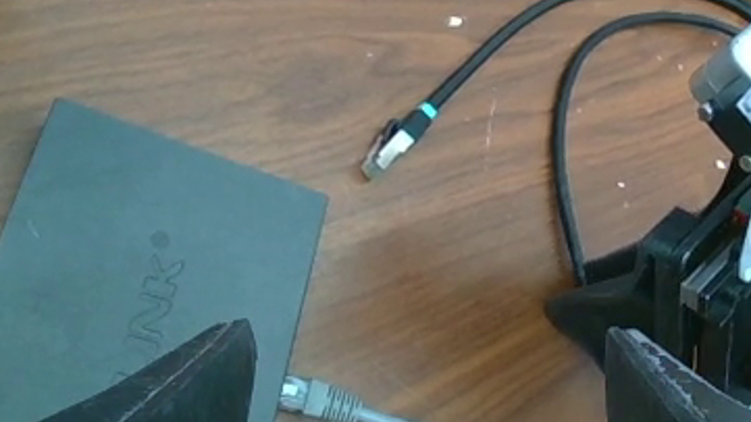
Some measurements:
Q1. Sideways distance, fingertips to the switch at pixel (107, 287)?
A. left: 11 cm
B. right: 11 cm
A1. A

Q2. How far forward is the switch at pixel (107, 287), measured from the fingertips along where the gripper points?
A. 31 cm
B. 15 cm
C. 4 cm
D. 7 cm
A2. D

